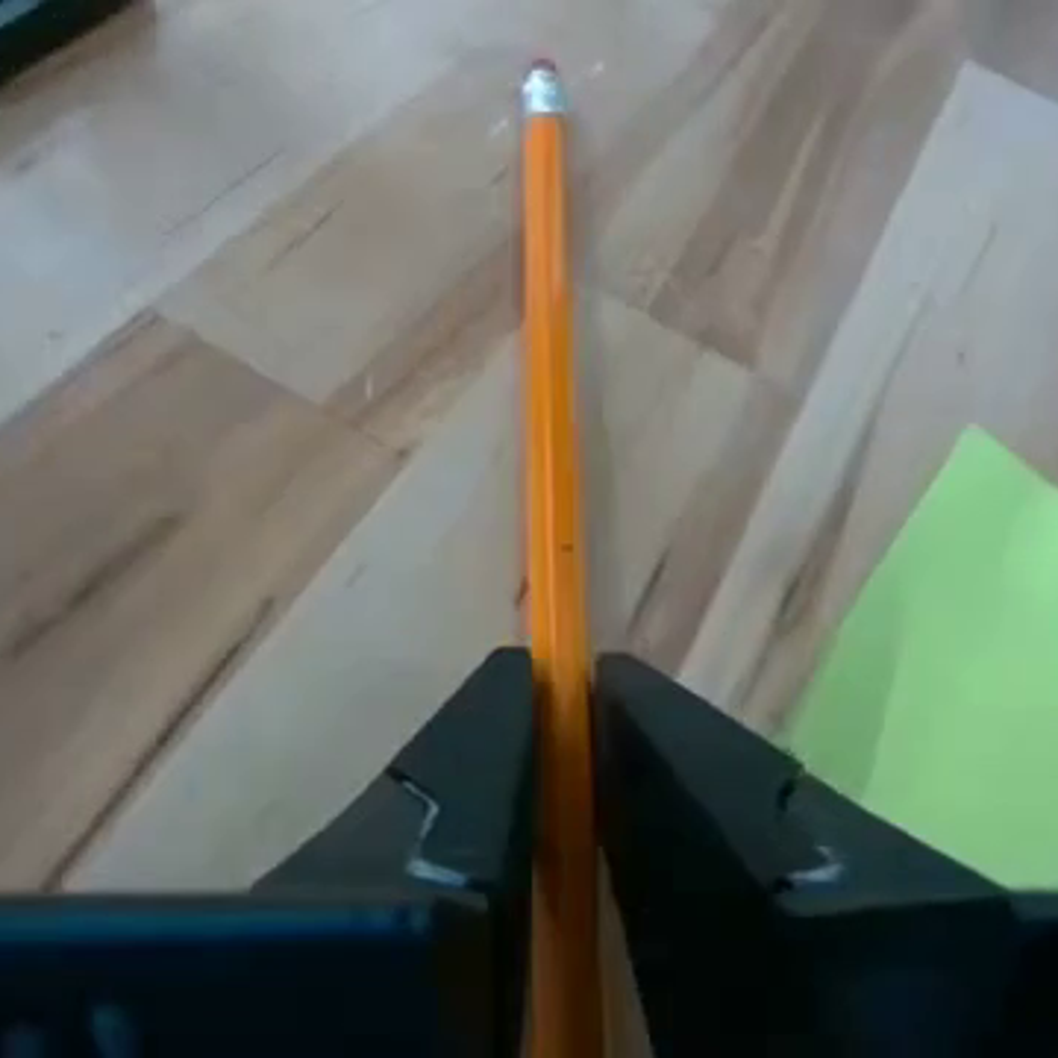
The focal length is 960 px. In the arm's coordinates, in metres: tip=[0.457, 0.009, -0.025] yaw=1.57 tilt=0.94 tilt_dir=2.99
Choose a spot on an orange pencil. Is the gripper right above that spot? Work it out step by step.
Orange pencil: at (545, 386)
Where the gripper would land: (579, 703)
Gap right in the picture ≈ -0.008 m
Gap up in the picture ≈ 0.031 m
Picture right, in the arm's axes = (cos(yaw), sin(yaw)) = (cos(1.57), sin(1.57)) = (0.001, 1.000)
Picture up, in the arm's axes = (-sin(yaw), cos(yaw)) = (-1.000, 0.001)
Move = gap right × picture right + gap up × picture up = -0.008 × (0.001, 1.000) + 0.031 × (-1.000, 0.001) = (-0.031, -0.008) m
Goal = tip + move = (0.457, 0.009) + (-0.031, -0.008) = (0.426, 0.001) m
Length of the move = √((-0.031)² + (-0.008)²) = 0.032 m
Lined up (within 0.02 m)? 0.032 ≥ 0.02, so no
